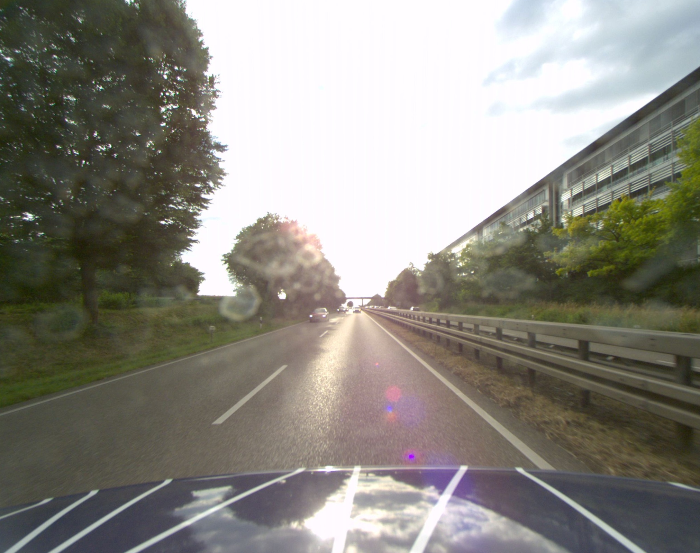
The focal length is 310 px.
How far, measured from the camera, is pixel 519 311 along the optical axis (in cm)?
3186

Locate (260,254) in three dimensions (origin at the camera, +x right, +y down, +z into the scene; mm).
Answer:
(-8857, -2036, 31891)

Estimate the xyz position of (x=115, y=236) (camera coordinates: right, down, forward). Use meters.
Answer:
(-9.11, -1.51, 12.71)

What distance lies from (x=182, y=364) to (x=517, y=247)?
40.7 meters

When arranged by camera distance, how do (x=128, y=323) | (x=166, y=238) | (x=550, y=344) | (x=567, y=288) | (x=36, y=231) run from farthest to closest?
(x=567, y=288)
(x=128, y=323)
(x=166, y=238)
(x=36, y=231)
(x=550, y=344)

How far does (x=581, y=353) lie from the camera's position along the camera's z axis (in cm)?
396

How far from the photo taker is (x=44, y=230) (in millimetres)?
10719

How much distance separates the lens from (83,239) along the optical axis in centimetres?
1121

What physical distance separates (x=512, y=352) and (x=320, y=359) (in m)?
5.68

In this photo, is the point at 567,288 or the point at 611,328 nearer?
the point at 611,328

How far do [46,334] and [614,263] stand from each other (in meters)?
36.5

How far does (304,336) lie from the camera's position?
17.5 m

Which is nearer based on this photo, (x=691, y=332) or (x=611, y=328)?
(x=691, y=332)

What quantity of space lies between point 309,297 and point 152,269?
56.1 metres

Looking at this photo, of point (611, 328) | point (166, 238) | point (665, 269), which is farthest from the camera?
point (665, 269)

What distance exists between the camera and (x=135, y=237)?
12401mm

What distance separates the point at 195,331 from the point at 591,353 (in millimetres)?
19928

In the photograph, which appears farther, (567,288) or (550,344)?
(567,288)

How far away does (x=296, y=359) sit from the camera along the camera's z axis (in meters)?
9.75

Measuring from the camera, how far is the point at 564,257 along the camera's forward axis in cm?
2727

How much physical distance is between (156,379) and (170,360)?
120 inches

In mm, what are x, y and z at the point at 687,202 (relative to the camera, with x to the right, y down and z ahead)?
(18059, -3872, 16878)

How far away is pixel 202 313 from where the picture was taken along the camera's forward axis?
23.1 metres
